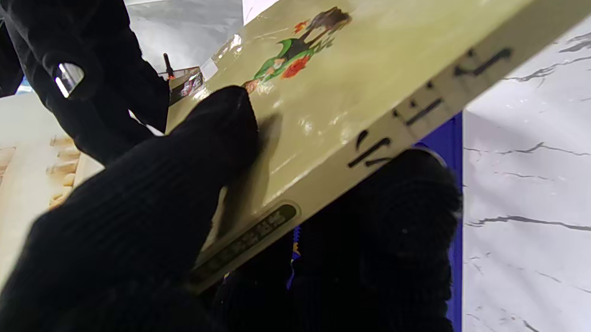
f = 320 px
Prompt: Is the spot at <194, 221> in front of the spot at <189, 46>, as seen from the camera?
Response: yes

Prompt: Which is closest to the camera between the spot at <289, 173> and the spot at <497, 110>?
Response: The spot at <289, 173> is closest.

Prompt: I need to know if the spot at <253, 204> is closer than 10 centimetres to the camera.
Response: yes

Prompt: As seen in the photo, which lies farther from the camera: the spot at <23, 185> or the spot at <79, 278>?
Response: The spot at <23, 185> is further away.

Prompt: Work out how far the spot at <189, 46> is from the spot at <289, 173>.
Response: It comes to 238.8 centimetres.

